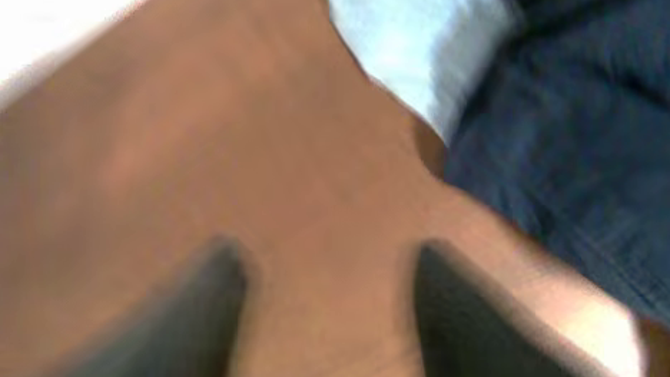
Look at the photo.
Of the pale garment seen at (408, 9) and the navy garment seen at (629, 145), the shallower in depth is the navy garment.
